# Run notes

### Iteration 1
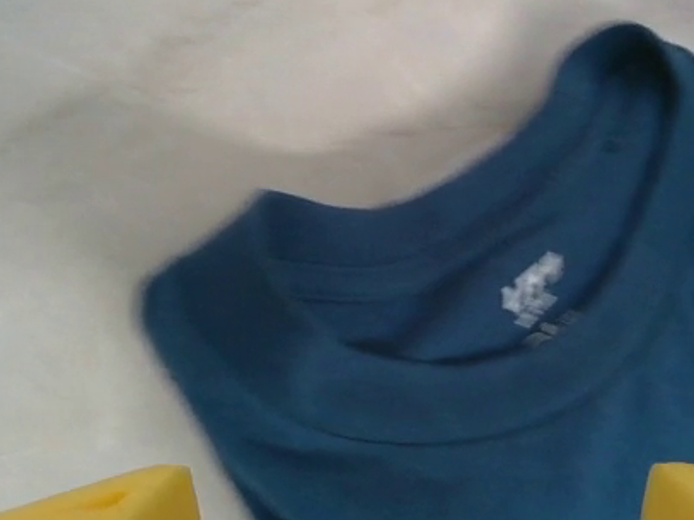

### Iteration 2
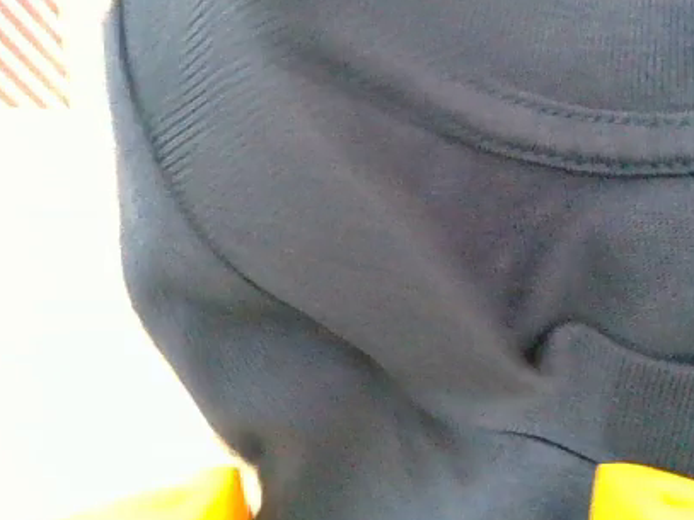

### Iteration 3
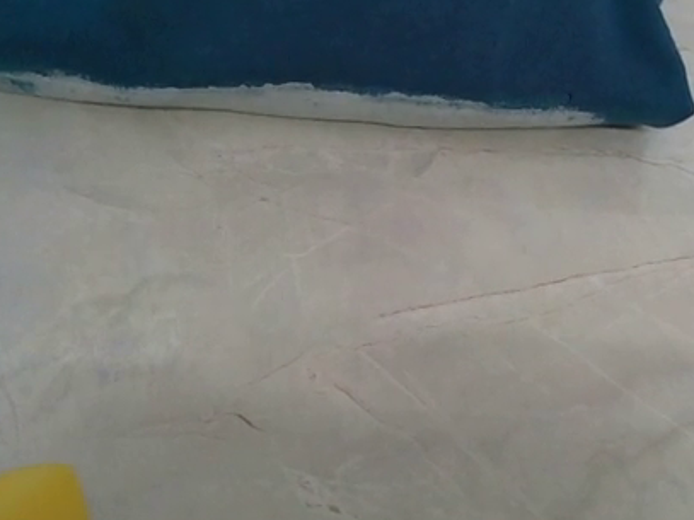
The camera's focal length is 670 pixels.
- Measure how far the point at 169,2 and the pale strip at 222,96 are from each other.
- 0.028 metres.
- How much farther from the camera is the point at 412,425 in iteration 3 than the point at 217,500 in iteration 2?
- 0.068 metres.
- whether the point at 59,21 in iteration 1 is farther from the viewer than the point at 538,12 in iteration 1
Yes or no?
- No.
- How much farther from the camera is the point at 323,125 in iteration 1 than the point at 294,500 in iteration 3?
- 0.078 metres.
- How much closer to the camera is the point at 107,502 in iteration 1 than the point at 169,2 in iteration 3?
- 0.091 metres.
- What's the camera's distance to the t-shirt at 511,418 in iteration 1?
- 0.187 metres.
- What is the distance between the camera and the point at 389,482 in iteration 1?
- 0.172 metres.
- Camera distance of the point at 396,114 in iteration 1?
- 0.231 metres.
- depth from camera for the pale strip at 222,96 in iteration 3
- 0.191 metres.
